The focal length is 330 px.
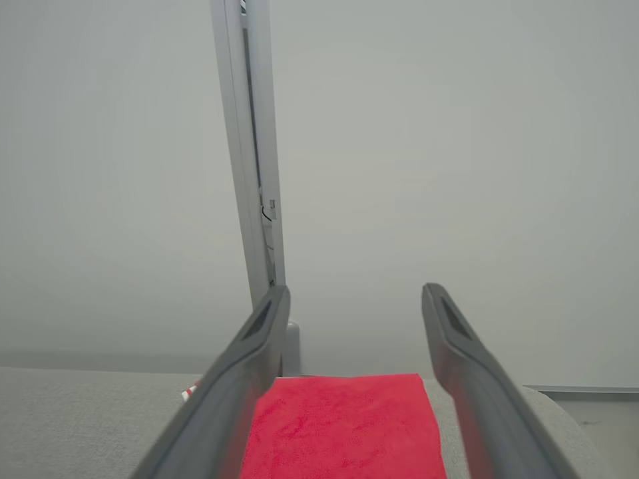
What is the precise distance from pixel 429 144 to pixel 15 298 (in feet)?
2.81

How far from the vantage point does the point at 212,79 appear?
504 mm

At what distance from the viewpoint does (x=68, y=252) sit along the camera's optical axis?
639 millimetres

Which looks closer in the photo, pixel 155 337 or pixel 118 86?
pixel 118 86

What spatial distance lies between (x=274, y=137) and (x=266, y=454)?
0.44 meters

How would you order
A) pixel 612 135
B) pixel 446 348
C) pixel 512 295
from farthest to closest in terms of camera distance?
pixel 512 295 → pixel 612 135 → pixel 446 348

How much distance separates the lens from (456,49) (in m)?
0.45

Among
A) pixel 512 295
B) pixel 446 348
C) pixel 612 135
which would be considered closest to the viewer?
pixel 446 348

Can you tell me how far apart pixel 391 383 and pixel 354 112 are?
39.2 cm

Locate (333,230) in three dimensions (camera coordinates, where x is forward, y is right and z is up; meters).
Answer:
(0.582, 0.025, 0.015)

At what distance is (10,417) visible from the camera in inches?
14.31

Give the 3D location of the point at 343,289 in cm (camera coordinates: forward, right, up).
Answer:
(63.0, 4.5, -9.8)

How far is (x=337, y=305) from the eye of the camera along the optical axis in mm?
648

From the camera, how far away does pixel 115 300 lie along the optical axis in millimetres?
672

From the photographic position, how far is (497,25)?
0.43 m

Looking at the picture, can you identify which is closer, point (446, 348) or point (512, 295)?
point (446, 348)

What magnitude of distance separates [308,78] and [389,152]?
0.16 meters

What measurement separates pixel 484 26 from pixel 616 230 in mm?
396

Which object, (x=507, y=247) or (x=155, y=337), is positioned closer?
(x=507, y=247)

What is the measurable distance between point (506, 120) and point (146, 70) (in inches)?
20.83

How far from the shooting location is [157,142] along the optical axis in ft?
1.79

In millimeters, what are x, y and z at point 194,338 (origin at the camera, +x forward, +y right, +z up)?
(692, -260, -208)

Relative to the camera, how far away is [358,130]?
51.4cm
